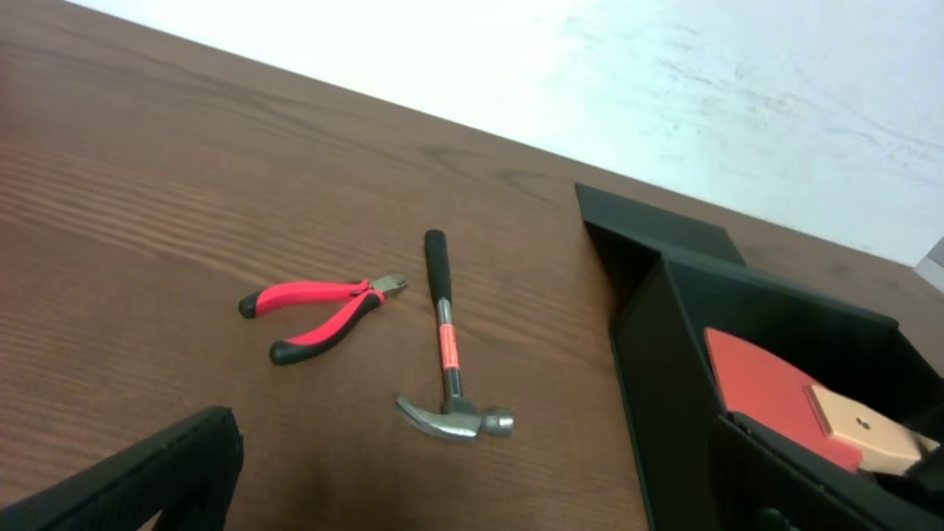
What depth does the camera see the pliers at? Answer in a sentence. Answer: Seen from the camera, the pliers lies at a depth of 0.316 m.
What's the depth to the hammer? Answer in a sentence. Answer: The camera is separated from the hammer by 0.266 m.
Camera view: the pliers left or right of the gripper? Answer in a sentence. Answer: With the gripper as reference, the pliers sits to the left.
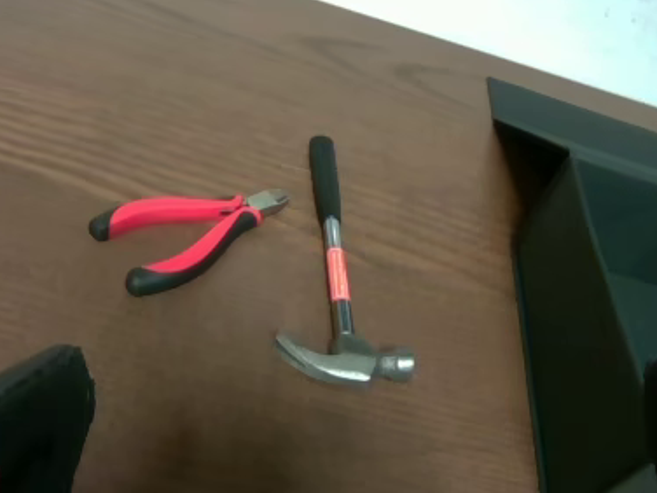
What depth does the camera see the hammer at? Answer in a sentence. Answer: Seen from the camera, the hammer lies at a depth of 0.267 m.
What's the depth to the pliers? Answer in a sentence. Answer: The camera is separated from the pliers by 0.316 m.
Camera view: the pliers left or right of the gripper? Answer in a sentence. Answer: With the gripper as reference, the pliers sits to the left.
